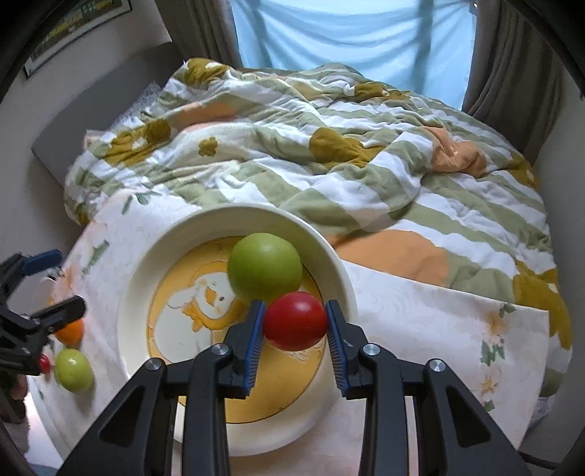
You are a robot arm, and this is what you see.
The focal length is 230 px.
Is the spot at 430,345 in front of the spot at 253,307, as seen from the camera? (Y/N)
N
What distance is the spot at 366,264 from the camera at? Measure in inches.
~13.0 in
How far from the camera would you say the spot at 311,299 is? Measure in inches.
~4.2 in
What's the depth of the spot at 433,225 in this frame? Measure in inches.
~15.7 in
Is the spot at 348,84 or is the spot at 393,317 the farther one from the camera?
the spot at 348,84
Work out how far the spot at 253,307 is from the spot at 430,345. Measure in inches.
~5.7 in
